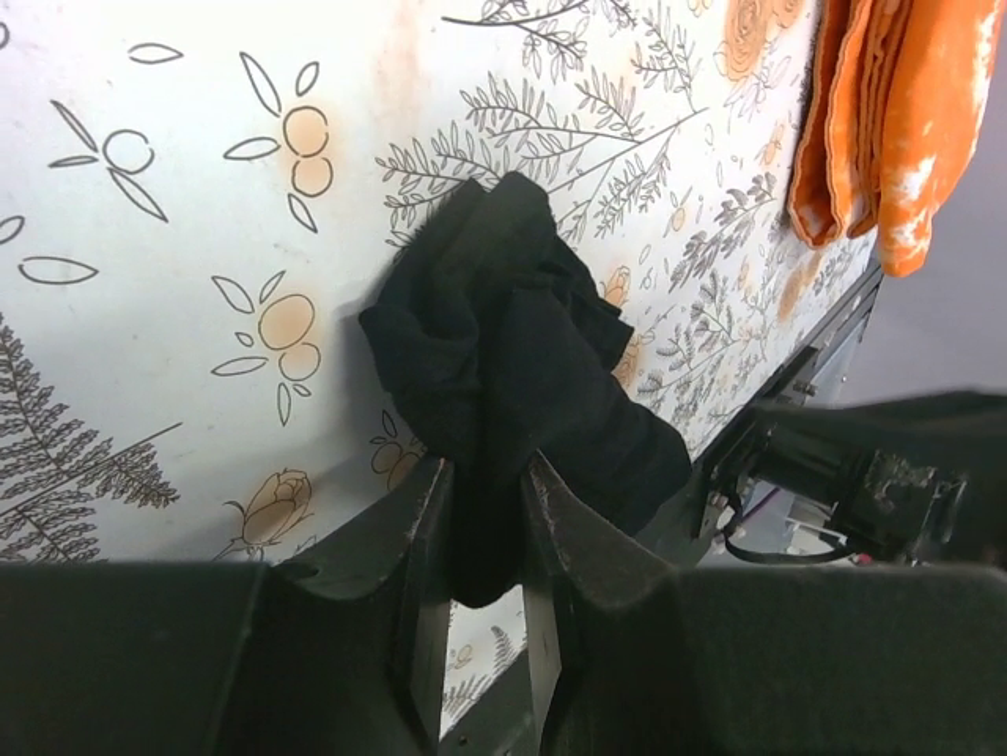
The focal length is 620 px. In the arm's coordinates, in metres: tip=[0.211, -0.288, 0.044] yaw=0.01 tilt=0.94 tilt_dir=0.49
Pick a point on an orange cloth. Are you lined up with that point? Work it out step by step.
Orange cloth: pixel (903, 66)
Where the gripper would land if lowered straight down: (409, 421)
Offset right in the image ≈ 0.275 m
Offset up in the image ≈ 0.082 m
Image right, in the arm's axes = (cos(yaw), sin(yaw)) = (cos(0.01), sin(0.01)) = (1.000, 0.010)
Image up, in the arm's axes = (-sin(yaw), cos(yaw)) = (-0.010, 1.000)
Move = offset right * image right + offset up * image up = 0.275 * (1.000, 0.010) + 0.082 * (-0.010, 1.000) = (0.274, 0.085) m
Target = tip + move = (0.211, -0.288) + (0.274, 0.085) = (0.485, -0.203) m
Length of the move = sqrt(0.274^2 + 0.085^2) = 0.287 m
Lined up (within 0.02 m)? 0.287 >= 0.02, so no
